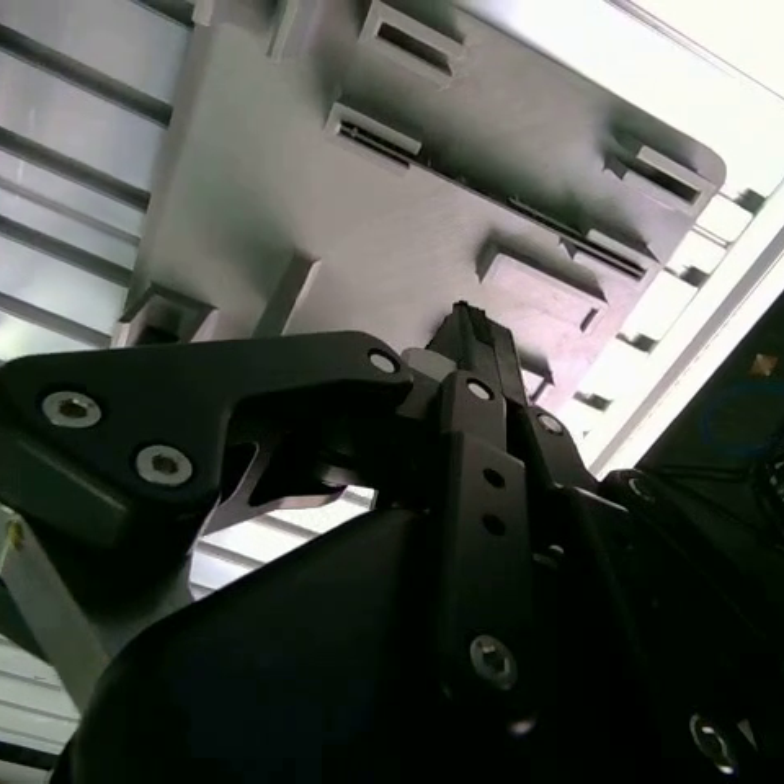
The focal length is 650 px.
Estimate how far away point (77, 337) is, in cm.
32.1
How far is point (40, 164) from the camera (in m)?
0.276
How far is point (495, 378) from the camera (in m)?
0.143
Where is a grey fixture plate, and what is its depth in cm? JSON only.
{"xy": [260, 191], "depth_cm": 27.5}
